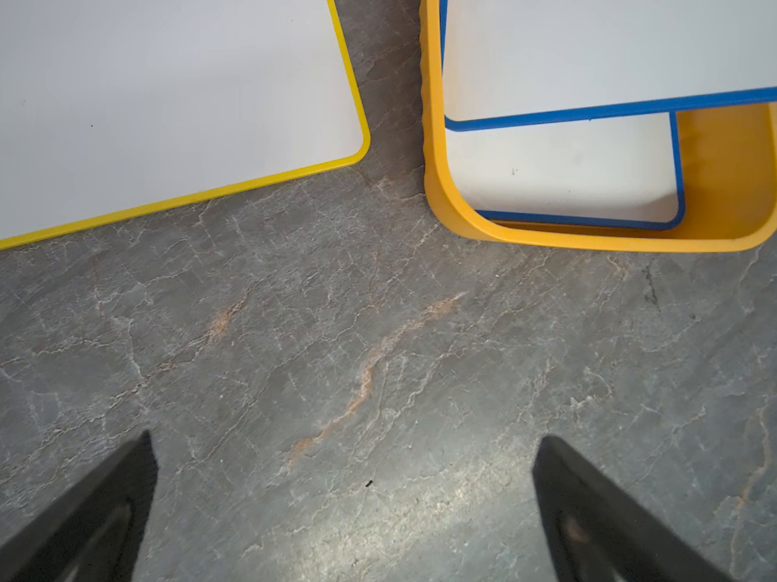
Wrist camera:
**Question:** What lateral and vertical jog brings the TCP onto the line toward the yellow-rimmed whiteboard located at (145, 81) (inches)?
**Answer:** left 5.7; up 2.2

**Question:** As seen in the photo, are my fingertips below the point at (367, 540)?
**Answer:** no

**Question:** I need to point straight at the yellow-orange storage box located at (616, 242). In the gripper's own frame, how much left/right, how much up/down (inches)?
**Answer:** right 7.0; down 0.9

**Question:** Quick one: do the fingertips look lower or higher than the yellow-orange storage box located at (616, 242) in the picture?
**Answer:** lower

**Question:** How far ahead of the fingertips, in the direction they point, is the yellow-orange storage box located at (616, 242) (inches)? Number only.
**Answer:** 6.1

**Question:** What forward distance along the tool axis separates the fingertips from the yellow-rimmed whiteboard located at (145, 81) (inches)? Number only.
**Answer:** 10.2

